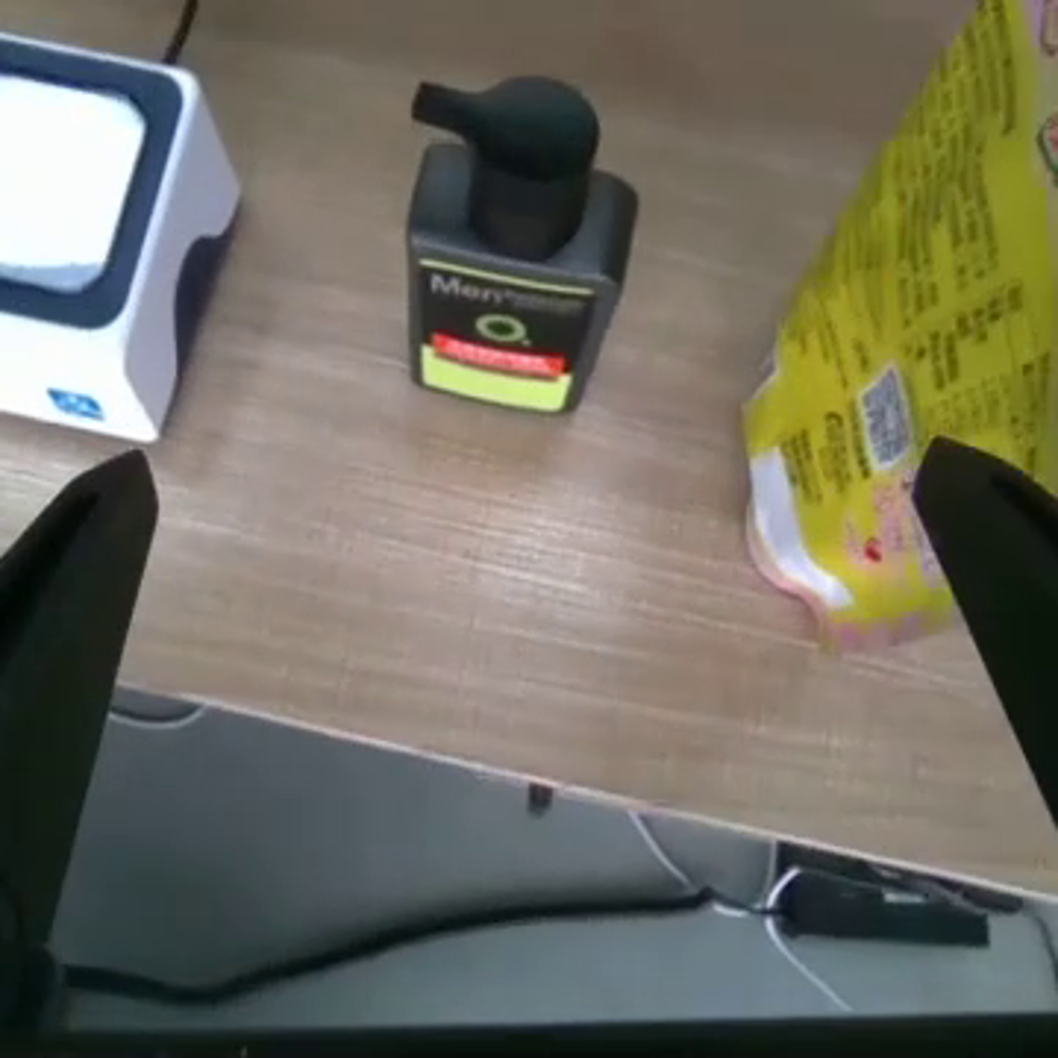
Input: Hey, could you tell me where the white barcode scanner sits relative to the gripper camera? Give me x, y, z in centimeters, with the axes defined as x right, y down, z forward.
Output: (-12.7, -9.3, 30.3)
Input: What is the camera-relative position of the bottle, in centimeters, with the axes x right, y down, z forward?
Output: (1.9, -8.2, 25.8)
